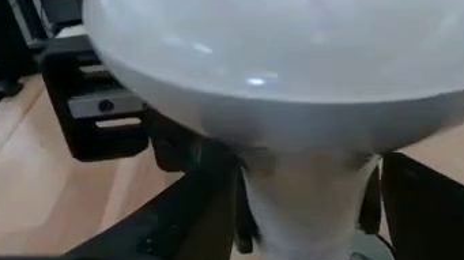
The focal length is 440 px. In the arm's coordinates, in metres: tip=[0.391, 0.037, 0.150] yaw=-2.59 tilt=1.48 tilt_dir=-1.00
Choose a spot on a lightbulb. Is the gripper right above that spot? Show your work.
Lightbulb: pixel (319, 26)
Going straight down, the gripper lands at: (309, 163)
Error right in the picture ~ 0.006 m
Error up in the picture ~ -0.021 m, after correcting for the viewing angle (in raw pixels, the point is above the landing spot)
Picture right, in the arm's axes = (cos(yaw), sin(yaw)) = (cos(-2.59), sin(-2.59)) = (-0.852, -0.524)
Picture up, in the arm's axes = (-sin(yaw), cos(yaw)) = (0.524, -0.852)
Move = error right * picture right + error up * picture up = 0.006 * (-0.852, -0.524) + (-0.021) * (0.524, -0.852) = (-0.016, 0.015) m
Goal = tip + move = (0.391, 0.037) + (-0.016, 0.015) = (0.375, 0.052) m
Distance to move = sqrt((-0.016)**2 + 0.015**2) = 0.022 m
Lined up (within 0.02 m)? 0.022 >= 0.02, so no
